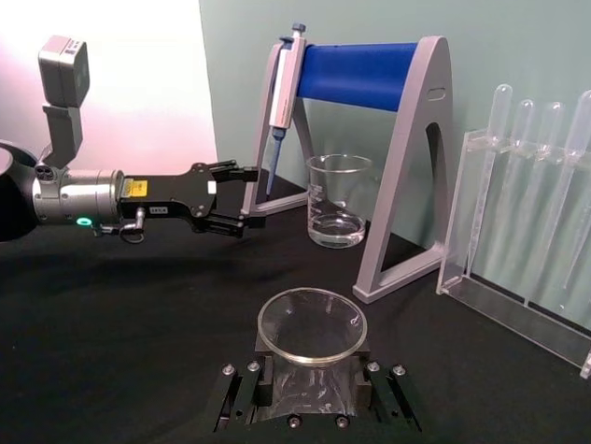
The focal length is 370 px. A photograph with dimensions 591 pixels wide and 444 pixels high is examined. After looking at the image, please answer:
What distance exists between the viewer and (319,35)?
0.603 m

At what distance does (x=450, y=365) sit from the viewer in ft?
1.084

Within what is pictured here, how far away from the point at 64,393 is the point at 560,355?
443 mm

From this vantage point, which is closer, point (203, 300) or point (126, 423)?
point (126, 423)

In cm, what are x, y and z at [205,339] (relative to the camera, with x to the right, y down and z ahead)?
(-8.9, 11.7, 36.4)

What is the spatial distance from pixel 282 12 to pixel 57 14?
530 mm

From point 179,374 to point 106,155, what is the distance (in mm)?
826

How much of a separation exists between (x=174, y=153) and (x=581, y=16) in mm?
954

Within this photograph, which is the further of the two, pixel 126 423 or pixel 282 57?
pixel 282 57

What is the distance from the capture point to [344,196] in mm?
504

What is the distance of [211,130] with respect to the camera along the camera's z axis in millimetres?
1088

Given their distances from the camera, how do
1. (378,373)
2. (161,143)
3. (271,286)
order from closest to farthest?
(378,373) → (271,286) → (161,143)

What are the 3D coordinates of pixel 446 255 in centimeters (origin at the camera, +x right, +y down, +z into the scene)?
(17.1, 3.8, 41.5)

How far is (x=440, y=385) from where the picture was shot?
31.1 centimetres

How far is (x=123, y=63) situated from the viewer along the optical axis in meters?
0.908

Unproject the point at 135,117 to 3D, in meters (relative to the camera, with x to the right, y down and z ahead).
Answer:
(-0.425, -0.279, 0.971)

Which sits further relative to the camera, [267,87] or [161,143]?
[161,143]

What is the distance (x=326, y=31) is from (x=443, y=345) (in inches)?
19.47

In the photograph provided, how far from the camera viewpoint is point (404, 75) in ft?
1.218

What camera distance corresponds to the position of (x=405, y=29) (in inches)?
18.34

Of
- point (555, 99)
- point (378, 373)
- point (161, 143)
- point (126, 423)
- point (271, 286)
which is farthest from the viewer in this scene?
point (161, 143)

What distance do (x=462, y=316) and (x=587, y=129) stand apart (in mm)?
208

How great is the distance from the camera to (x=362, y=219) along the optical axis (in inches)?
21.29
